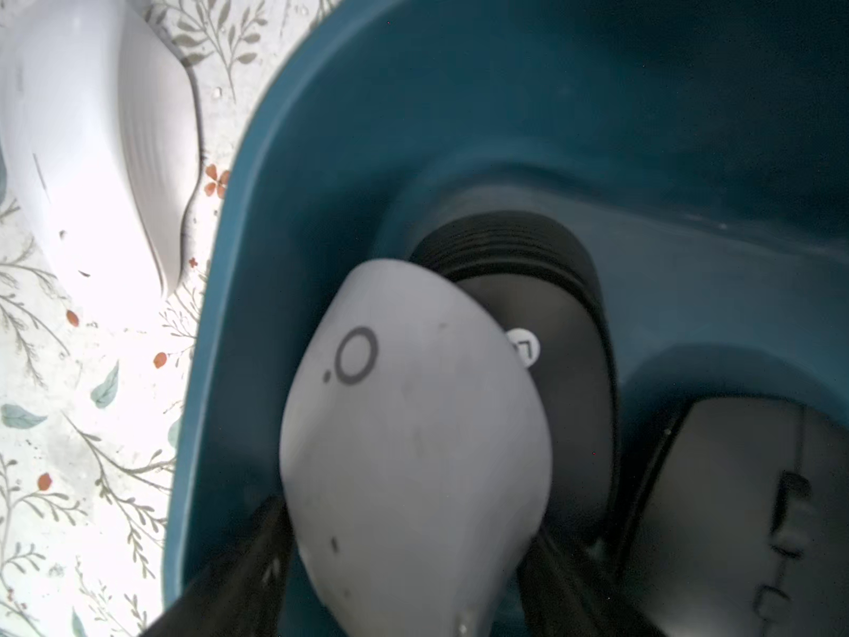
> How far apart sideways are the gripper tips and the grey mouse located at <759, 540>, and in what direction? Answer in mm.
Right 81 millimetres.
